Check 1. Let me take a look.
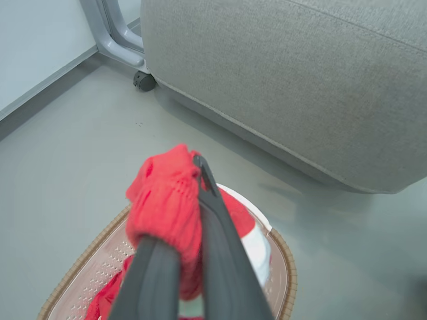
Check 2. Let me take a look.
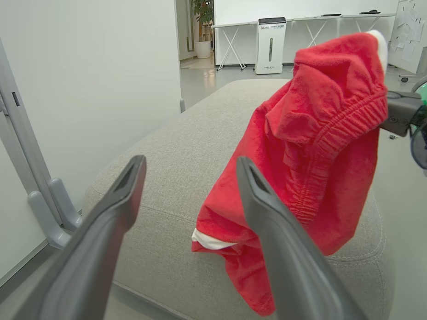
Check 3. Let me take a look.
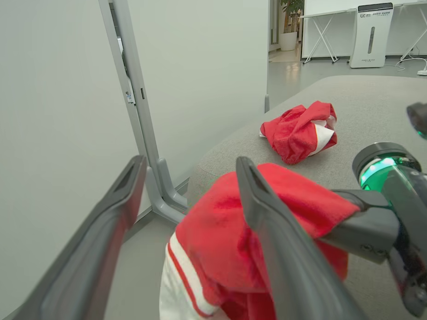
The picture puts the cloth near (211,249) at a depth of 0.135 meters.
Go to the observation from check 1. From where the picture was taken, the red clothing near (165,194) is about 0.069 meters away.
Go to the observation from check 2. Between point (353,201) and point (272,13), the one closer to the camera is point (353,201).
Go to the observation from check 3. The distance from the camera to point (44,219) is 0.519 meters.
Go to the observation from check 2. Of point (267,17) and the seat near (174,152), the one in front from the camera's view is the seat near (174,152).
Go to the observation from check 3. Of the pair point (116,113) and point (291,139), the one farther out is point (116,113).
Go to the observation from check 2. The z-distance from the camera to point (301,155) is 0.186 meters.
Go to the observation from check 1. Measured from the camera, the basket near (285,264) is 0.301 meters away.
